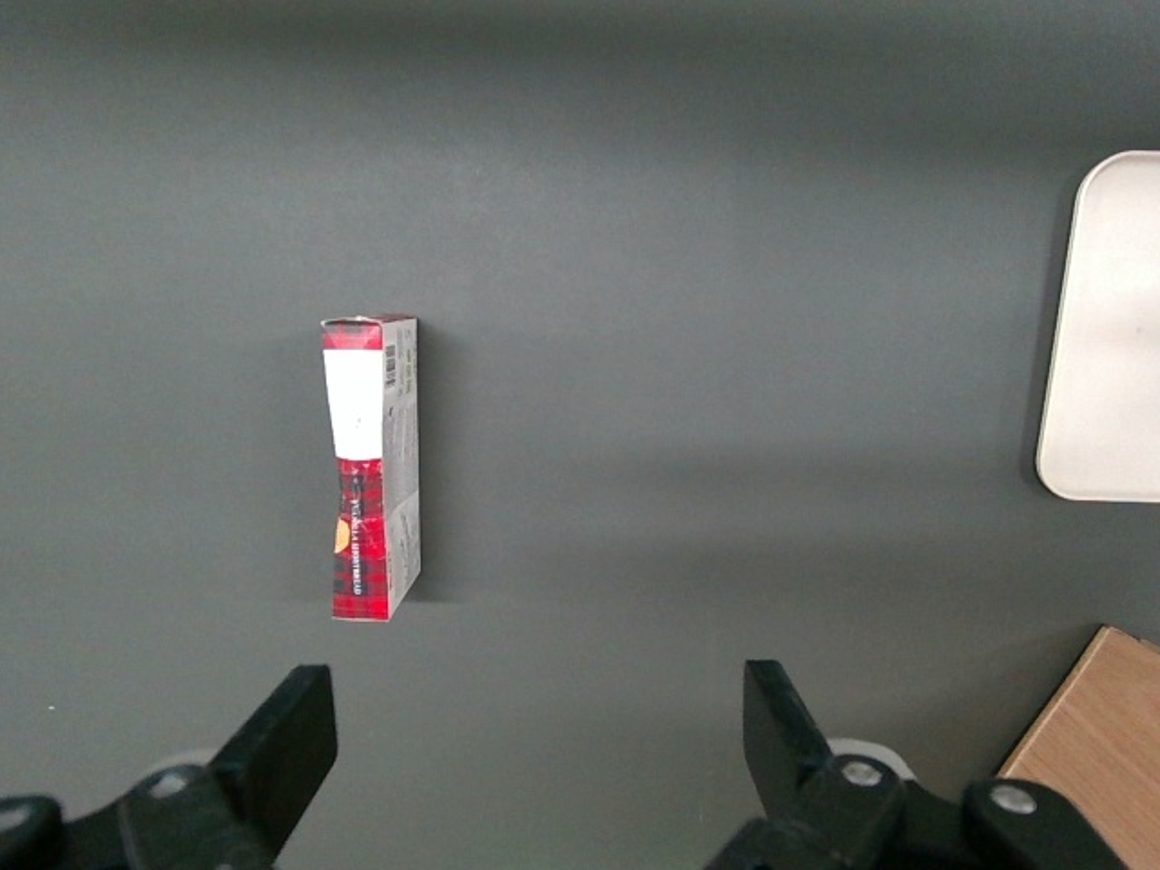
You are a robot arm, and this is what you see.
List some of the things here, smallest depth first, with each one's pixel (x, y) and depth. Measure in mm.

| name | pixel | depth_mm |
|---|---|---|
| red and white box | [370, 363] | 428 |
| brown wooden board | [1097, 740] | 530 |
| white tray | [1101, 426] | 538 |

